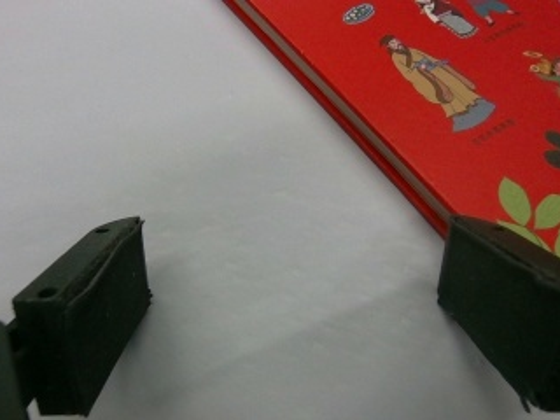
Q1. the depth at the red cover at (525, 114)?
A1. About 0.120 metres from the camera.

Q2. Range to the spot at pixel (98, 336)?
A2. About 0.066 metres.

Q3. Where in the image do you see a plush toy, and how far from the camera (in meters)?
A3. There isn't a plush toy in this view.

